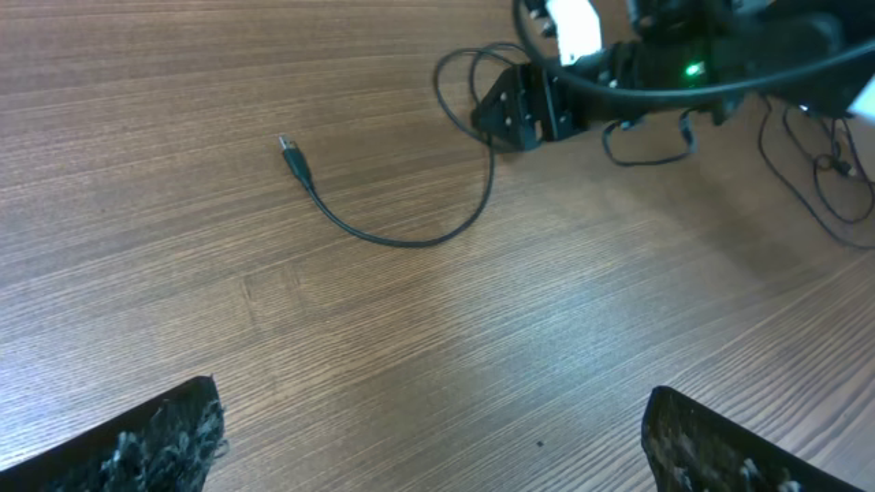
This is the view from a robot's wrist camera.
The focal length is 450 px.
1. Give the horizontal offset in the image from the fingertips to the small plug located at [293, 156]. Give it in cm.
Centering the tool tip on the small plug located at [293, 156] calls for a sideways translation of 12.2 centimetres left.
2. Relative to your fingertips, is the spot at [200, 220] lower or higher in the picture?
In the picture, the spot at [200, 220] appears higher than the fingertips.
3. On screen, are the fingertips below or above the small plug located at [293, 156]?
The fingertips appear below the small plug located at [293, 156] in the photo.
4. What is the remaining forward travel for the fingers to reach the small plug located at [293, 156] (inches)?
The axial distance from the jaws to the small plug located at [293, 156] is 11.7 inches.
